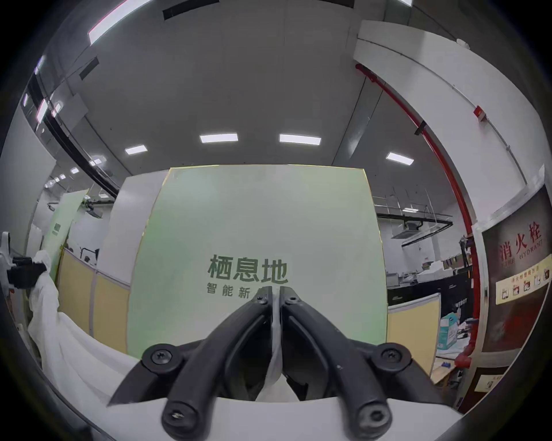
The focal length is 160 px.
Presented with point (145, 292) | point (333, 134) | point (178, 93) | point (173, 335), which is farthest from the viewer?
point (333, 134)

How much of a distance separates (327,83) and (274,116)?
62.76 inches

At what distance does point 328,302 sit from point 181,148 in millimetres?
5871

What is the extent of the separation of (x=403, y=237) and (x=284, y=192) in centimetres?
698.7

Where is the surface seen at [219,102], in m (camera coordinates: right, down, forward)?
(-1.388, -2.923, 3.176)

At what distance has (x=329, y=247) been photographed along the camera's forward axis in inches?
24.60

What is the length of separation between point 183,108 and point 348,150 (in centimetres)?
459.3

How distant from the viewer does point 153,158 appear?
4.75 meters

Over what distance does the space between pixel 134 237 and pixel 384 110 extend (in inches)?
162.47

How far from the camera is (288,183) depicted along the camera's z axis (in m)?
0.76

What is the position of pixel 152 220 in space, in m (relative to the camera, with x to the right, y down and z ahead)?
(-0.633, -0.002, 0.683)

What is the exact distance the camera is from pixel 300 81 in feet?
8.81

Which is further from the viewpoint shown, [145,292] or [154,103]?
[154,103]

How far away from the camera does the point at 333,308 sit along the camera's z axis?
20.45 inches

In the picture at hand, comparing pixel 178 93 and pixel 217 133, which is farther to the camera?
pixel 217 133

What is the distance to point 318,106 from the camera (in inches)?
129.19

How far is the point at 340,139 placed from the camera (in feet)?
13.76

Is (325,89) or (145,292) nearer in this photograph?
(145,292)

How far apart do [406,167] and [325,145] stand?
8.895 ft

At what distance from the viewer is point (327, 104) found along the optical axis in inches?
124.71

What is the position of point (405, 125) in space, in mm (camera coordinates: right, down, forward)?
(2952, -2181, 2504)

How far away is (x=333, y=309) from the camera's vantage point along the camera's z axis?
20.36 inches

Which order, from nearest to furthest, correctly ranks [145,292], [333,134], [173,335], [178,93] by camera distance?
[173,335] → [145,292] → [178,93] → [333,134]
